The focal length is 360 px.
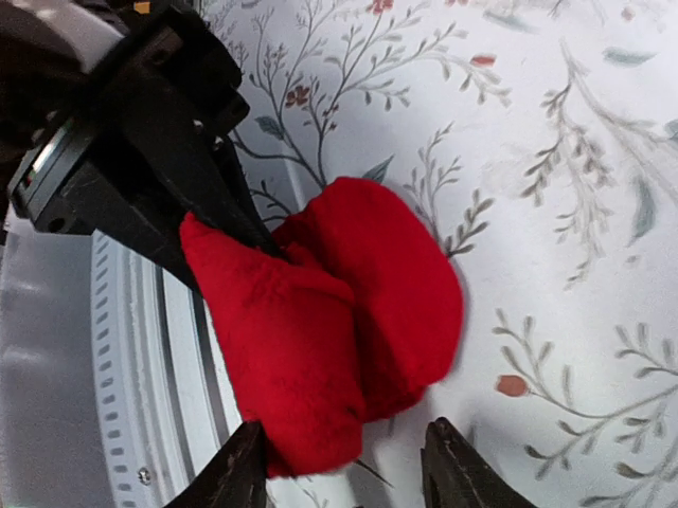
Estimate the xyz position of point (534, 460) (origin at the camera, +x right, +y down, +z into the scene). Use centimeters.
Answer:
(6.0, 6.5, 8.8)

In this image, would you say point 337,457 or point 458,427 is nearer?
point 337,457

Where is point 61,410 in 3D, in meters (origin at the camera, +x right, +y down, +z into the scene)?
(-0.221, 0.126, 0.208)

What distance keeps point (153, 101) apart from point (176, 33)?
0.030 metres

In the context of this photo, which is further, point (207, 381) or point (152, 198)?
point (207, 381)

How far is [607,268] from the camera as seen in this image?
0.310 ft

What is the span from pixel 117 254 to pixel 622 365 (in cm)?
27.6

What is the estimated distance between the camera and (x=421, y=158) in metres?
0.136

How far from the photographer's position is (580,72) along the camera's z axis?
11.5cm

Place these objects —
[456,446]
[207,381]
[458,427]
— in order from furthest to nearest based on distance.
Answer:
[207,381]
[458,427]
[456,446]

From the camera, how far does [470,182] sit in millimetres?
124

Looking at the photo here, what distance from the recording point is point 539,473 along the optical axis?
0.280 ft

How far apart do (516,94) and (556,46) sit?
37 mm

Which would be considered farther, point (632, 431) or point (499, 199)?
point (499, 199)

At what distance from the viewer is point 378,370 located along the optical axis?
0.111 metres

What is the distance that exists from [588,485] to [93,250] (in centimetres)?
32.1

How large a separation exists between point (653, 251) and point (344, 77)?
157mm

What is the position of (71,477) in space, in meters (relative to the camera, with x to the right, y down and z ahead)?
(-0.204, 0.172, 0.183)

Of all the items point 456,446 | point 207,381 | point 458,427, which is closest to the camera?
point 456,446

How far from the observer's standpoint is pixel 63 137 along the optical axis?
92 millimetres

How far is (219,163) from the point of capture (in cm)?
13.7

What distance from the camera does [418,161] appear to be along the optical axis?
136mm

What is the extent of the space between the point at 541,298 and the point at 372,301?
0.182 feet
